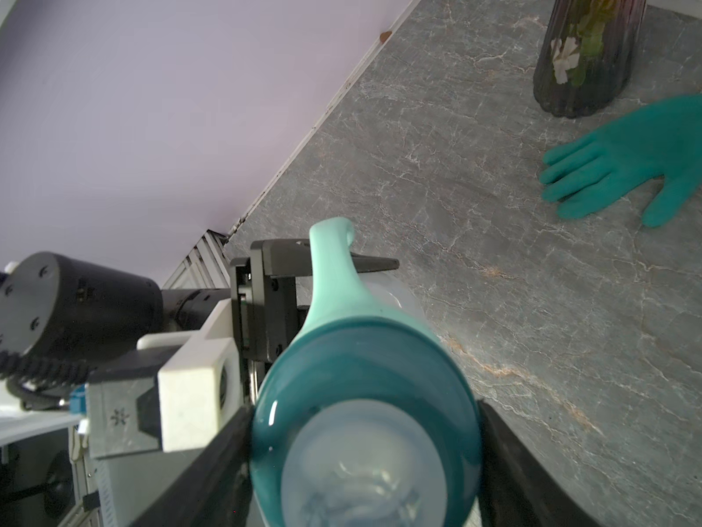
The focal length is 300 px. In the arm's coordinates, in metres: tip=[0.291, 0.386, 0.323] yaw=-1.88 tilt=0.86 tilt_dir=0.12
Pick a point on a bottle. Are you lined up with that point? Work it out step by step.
Bottle: pixel (582, 73)
Going straight down, the gripper lands at: (362, 424)
Error right in the picture: about 0.152 m
Error up in the picture: about 0.299 m
Picture right, in the arm's axes = (cos(yaw), sin(yaw)) = (cos(-1.88), sin(-1.88)) = (-0.304, -0.953)
Picture up, in the arm's axes = (-sin(yaw), cos(yaw)) = (0.953, -0.304)
Move = error right * picture right + error up * picture up = 0.152 * (-0.304, -0.953) + 0.299 * (0.953, -0.304) = (0.239, -0.236) m
New position = tip + move = (0.291, 0.386) + (0.239, -0.236) = (0.530, 0.150) m
Length of the move = sqrt(0.239^2 + (-0.236)^2) = 0.336 m
Lined up (within 0.02 m)? 0.336 >= 0.02, so no
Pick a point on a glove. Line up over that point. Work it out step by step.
Glove: pixel (670, 139)
Going straight down, the gripper lands at: (362, 424)
Error right in the picture: about 0.227 m
Error up in the picture: about 0.229 m
Picture right, in the arm's axes = (cos(yaw), sin(yaw)) = (cos(-1.88), sin(-1.88)) = (-0.304, -0.953)
Picture up, in the arm's axes = (-sin(yaw), cos(yaw)) = (0.953, -0.304)
Move = error right * picture right + error up * picture up = 0.227 * (-0.304, -0.953) + 0.229 * (0.953, -0.304) = (0.149, -0.286) m
New position = tip + move = (0.291, 0.386) + (0.149, -0.286) = (0.440, 0.100) m
Length of the move = sqrt(0.149^2 + (-0.286)^2) = 0.322 m
Lined up before moving (within 0.02 m)? 0.322 >= 0.02, so no
